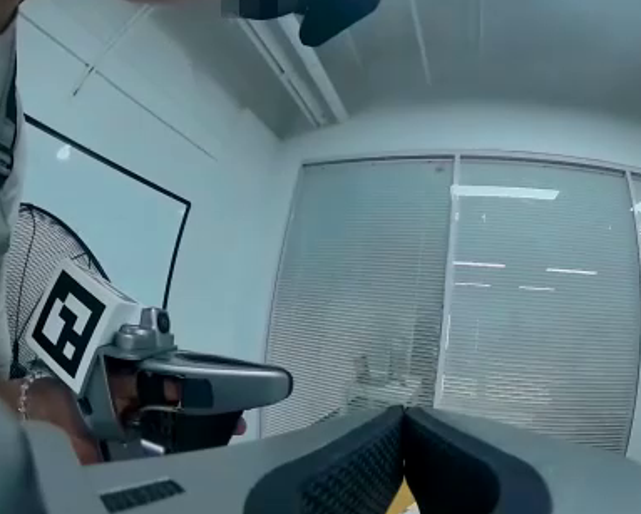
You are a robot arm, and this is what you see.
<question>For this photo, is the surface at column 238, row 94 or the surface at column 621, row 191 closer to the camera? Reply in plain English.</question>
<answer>Checking the surface at column 238, row 94 against the surface at column 621, row 191, the one with less depth is the surface at column 621, row 191.</answer>
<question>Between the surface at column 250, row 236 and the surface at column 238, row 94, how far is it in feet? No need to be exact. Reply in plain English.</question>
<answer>The actual distance between the surface at column 238, row 94 and the surface at column 250, row 236 is close to 4ft.</answer>
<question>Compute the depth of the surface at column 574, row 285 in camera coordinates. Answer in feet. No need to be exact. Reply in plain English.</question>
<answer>The z-distance from the camera to the surface at column 574, row 285 is 3ft.</answer>
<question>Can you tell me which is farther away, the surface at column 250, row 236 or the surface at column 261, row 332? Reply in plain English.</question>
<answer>In terms of distance to the camera, between the surface at column 250, row 236 and the surface at column 261, row 332 the larger belongs to the surface at column 250, row 236.</answer>
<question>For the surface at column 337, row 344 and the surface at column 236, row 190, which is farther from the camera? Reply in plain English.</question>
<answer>Depth comparison of the surface at column 337, row 344 and the surface at column 236, row 190: the farther is the surface at column 236, row 190.</answer>
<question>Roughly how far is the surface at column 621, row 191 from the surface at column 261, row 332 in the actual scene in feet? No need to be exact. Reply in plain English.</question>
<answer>As the crow flies, the surface at column 621, row 191 to the surface at column 261, row 332 is 9ft.</answer>
